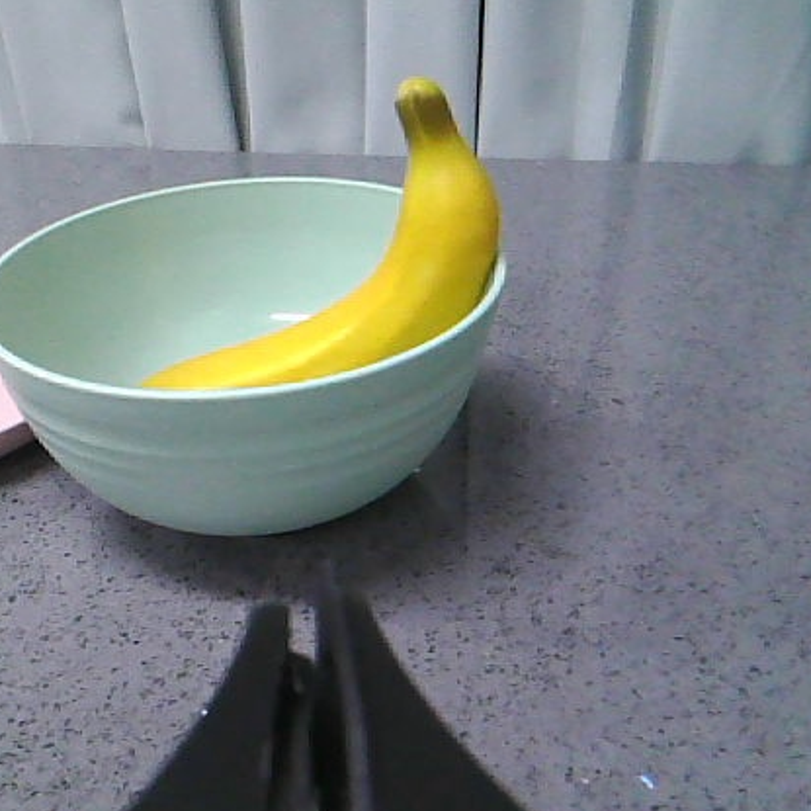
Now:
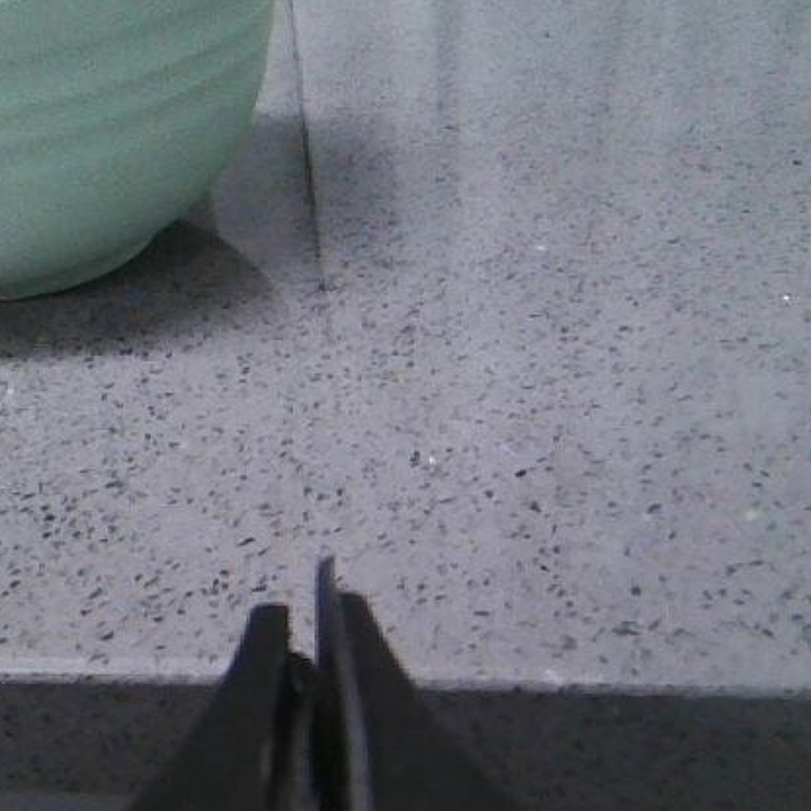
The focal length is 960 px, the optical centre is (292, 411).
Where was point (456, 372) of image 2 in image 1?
[607, 687]
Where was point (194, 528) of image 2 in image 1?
hidden
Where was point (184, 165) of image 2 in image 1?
[401, 467]
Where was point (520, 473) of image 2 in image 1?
[655, 808]
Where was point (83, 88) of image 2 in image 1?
[342, 434]
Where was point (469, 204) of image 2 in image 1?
[629, 497]
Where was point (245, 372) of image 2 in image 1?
[431, 650]
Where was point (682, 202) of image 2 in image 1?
out of view
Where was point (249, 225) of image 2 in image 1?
[436, 485]
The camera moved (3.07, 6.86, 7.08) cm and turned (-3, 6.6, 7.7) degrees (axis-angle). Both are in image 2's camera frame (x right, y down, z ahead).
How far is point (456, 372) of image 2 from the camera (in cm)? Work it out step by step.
Same point in image 1: (607, 687)
Lens distortion: small
With the camera's turn undone = (607, 687) rotated by (3, -6.6, -7.7) degrees = (515, 590)
Shift in y = 590 − 372 = 218 px
Pixels from centre = 590 − 411 = 179 px
Depth = (focal length × move down − pixels from centre × move ahead) ÷ shift = (960 × 6.86 − 179 × 7.08) ÷ 218 = (6585.6 − 1267.32) ÷ 218 = 5318.28 ÷ 218 = 24.4 cm
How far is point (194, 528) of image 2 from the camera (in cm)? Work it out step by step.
Same point in image 1: hidden, so can't triangulate
Depth by eye ≈ 20.7 cm
